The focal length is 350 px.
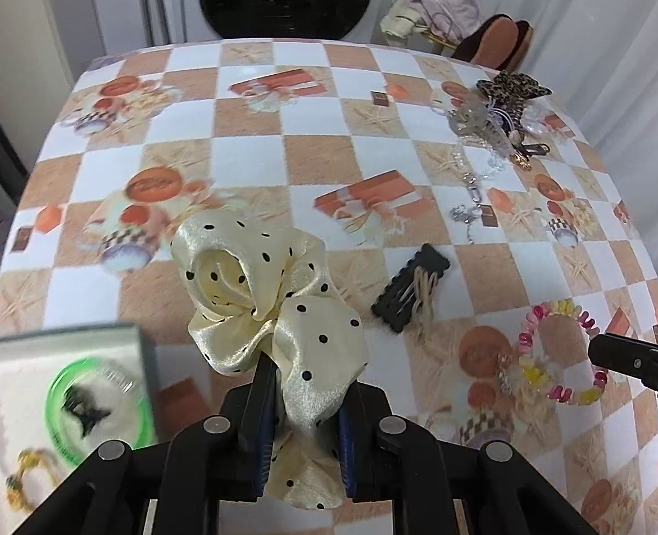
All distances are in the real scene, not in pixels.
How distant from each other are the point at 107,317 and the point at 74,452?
0.098 meters

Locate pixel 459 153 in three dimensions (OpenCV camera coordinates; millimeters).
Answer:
(143, -124, 344)

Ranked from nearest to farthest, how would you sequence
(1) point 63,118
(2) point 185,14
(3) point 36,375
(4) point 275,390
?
(4) point 275,390 → (3) point 36,375 → (1) point 63,118 → (2) point 185,14

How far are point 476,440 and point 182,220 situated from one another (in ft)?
0.902

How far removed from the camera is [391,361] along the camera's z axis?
0.229 m

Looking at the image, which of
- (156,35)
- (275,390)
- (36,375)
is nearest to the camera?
(275,390)

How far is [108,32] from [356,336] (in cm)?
114.1

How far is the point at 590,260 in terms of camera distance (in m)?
0.316

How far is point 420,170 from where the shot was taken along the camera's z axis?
0.319 metres

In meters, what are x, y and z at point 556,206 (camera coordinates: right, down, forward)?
(0.271, -0.072, 0.343)

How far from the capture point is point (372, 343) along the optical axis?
23.3 centimetres

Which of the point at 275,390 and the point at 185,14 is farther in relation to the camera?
the point at 185,14

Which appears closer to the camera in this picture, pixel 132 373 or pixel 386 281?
pixel 132 373

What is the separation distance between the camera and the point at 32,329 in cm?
18.5

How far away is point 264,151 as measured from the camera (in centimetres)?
29.6

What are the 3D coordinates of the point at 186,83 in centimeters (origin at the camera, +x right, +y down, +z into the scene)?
(-15.6, -20.7, 32.4)

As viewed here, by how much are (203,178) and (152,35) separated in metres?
0.666

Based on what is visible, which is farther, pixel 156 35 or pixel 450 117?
pixel 156 35

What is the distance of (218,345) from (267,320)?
0.057 feet

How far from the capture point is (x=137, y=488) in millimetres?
58

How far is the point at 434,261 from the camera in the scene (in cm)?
26.3

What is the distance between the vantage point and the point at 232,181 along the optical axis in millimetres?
275

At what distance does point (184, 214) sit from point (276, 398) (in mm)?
205
